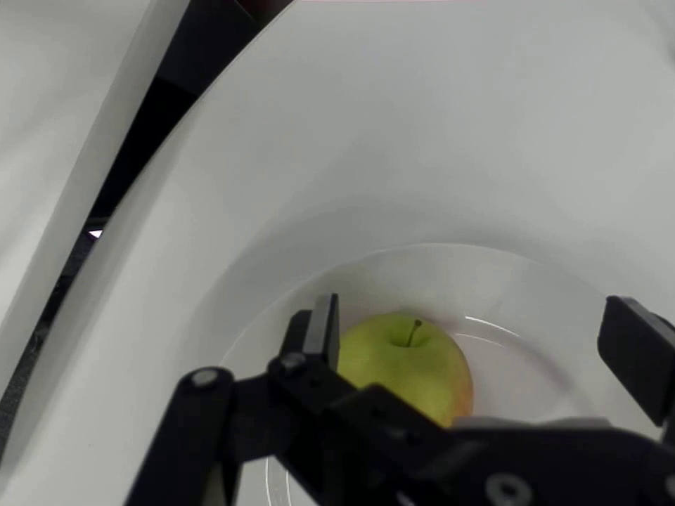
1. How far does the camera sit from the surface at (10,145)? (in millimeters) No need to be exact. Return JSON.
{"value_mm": 246}
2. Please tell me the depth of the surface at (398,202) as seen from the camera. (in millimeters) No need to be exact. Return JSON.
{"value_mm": 249}
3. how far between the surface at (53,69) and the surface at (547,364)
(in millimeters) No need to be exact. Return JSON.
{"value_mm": 277}
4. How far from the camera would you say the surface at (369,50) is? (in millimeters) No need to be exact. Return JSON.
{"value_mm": 242}
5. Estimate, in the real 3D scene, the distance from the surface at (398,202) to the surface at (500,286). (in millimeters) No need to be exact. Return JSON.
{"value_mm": 67}
